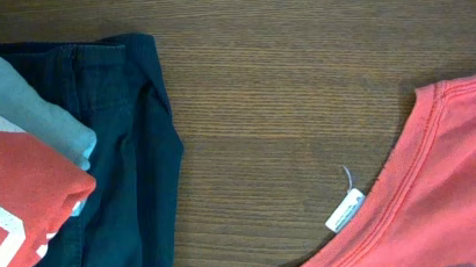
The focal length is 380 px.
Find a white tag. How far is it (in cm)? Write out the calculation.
Location: (344, 214)
Opposite edges: (332, 229), (359, 192)
Size in the image = √((359 - 332)² + (229 - 192)²) = 46 px
Real size ≈ 3.2 cm
Depth = focal length · real size / size in the image = 380 · 3.2 / 46 = 26.4 cm
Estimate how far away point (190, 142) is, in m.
0.275
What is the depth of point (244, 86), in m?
0.276
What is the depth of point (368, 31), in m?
0.273
